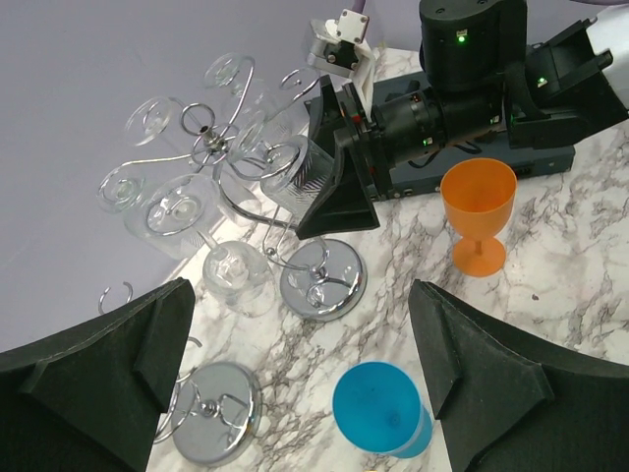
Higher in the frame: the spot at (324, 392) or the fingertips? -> The fingertips
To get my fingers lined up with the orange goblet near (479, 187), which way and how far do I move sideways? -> Right: 21.5 centimetres
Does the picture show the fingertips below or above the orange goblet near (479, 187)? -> Below
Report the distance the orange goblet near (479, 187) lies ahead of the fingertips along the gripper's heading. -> ~28.8 centimetres
